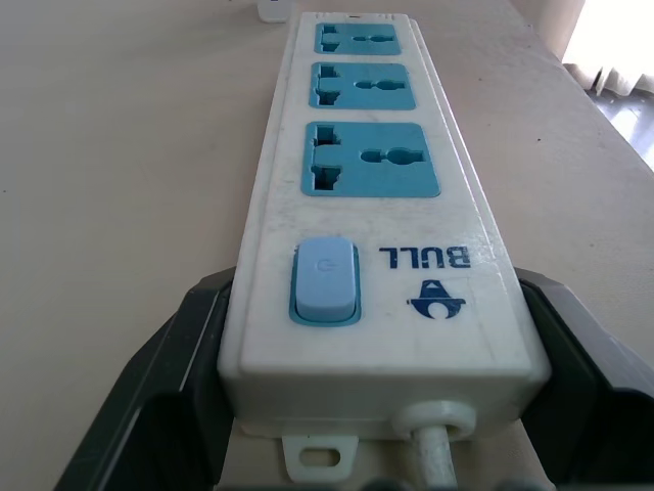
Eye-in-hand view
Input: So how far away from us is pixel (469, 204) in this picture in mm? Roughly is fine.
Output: 92
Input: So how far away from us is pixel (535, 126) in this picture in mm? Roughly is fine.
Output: 181
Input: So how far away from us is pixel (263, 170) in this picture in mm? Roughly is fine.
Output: 103
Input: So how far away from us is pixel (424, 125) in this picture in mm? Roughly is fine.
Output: 116
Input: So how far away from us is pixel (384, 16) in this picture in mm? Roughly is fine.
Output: 185
